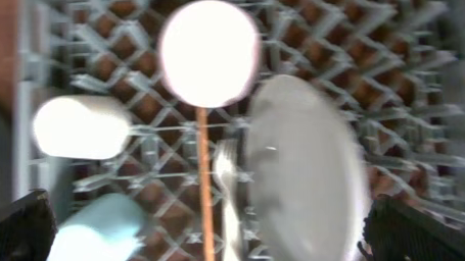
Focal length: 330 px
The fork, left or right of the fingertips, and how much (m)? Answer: right: 0.016
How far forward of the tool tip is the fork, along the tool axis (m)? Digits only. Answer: 0.236
